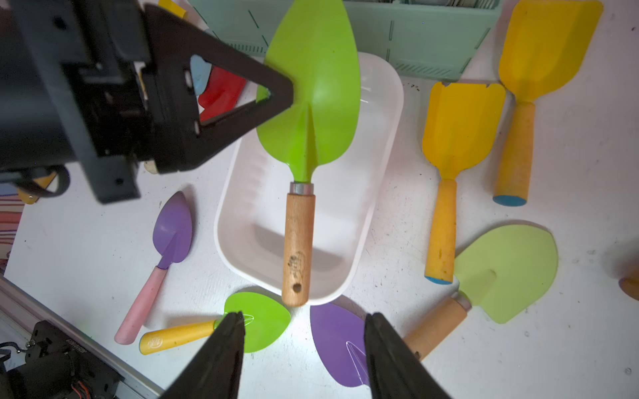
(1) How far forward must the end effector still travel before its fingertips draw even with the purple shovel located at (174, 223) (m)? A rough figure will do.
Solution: The purple shovel located at (174, 223): 0.21 m.
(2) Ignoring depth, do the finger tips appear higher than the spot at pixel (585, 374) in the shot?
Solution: Yep.
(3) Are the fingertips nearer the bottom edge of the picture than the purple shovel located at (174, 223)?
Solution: Yep.
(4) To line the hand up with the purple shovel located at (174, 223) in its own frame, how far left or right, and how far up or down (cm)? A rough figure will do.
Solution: It's 20 cm to the left and 9 cm down in the gripper's frame.
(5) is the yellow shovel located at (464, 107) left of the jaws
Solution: nope
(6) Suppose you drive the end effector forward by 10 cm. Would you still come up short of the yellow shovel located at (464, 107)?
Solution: yep
